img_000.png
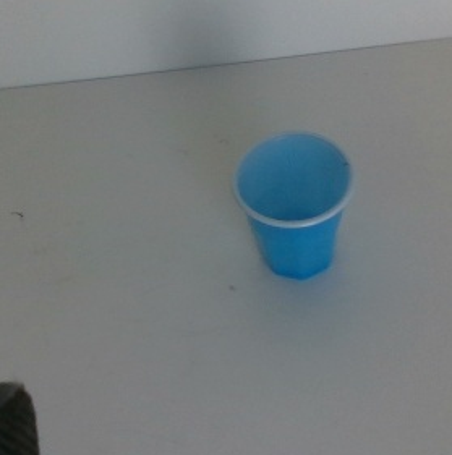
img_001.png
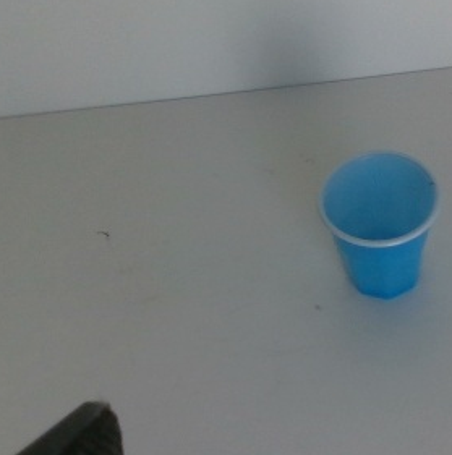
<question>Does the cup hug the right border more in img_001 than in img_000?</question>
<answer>Yes.</answer>
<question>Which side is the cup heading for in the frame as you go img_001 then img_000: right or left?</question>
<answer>Left.</answer>
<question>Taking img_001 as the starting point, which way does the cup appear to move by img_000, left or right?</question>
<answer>Left.</answer>
